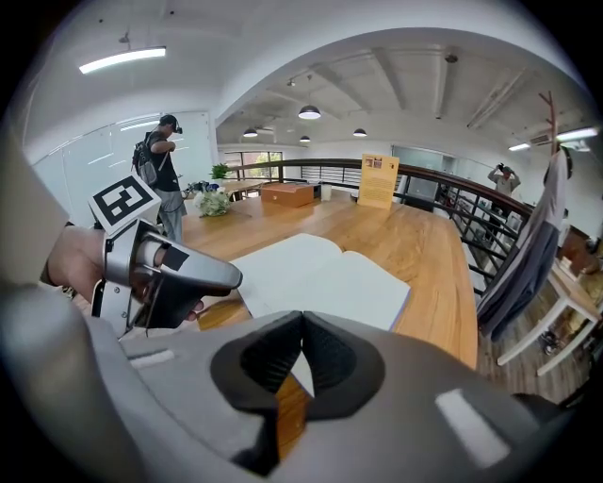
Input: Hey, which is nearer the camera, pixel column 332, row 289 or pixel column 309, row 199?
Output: Pixel column 332, row 289
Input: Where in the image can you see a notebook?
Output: column 324, row 278
